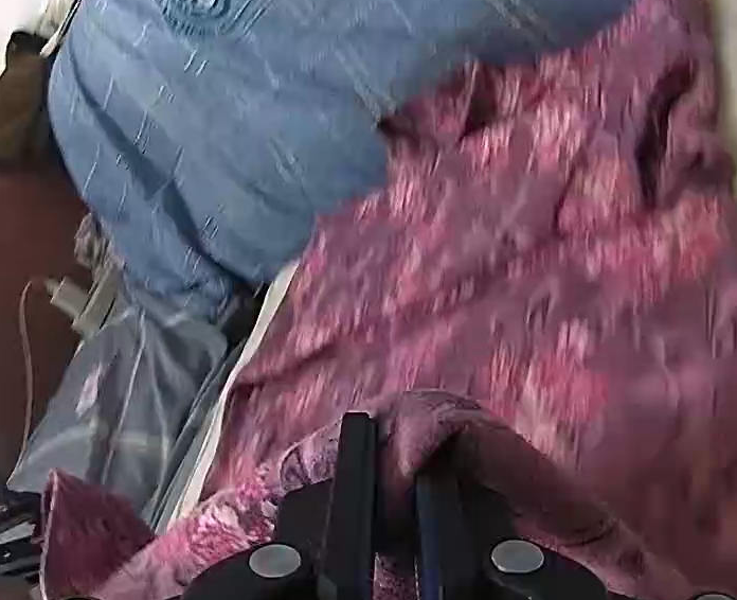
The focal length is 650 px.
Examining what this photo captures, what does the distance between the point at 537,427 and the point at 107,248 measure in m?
0.913

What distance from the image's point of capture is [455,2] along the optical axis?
443 millimetres

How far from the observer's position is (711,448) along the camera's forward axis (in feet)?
0.588

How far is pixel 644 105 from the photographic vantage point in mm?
278

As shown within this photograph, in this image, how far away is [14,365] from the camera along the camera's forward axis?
0.901 metres

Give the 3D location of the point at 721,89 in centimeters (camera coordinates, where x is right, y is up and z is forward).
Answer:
(16.8, 9.8, 26.6)

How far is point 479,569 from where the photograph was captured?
7.8 centimetres

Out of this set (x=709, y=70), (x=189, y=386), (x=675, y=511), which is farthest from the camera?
(x=189, y=386)

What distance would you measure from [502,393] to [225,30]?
0.469 meters

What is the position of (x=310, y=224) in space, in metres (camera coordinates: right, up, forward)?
(-0.060, 0.078, 0.674)

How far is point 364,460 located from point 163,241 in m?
0.770

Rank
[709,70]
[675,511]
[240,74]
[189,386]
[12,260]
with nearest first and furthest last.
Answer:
[675,511] → [709,70] → [240,74] → [189,386] → [12,260]

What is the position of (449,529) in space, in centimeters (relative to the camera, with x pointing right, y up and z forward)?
(1.1, -3.2, 8.7)

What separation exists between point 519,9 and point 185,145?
1.421 feet

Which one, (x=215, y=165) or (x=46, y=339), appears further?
(x=46, y=339)

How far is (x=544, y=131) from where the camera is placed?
1.165 feet

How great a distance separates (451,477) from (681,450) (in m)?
0.125

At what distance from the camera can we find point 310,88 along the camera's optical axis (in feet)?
1.856

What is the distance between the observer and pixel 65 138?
2.833 ft

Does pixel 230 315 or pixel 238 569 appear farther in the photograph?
pixel 230 315

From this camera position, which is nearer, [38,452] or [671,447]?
[671,447]

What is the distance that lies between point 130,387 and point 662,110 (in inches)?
27.69

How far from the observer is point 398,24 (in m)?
0.480
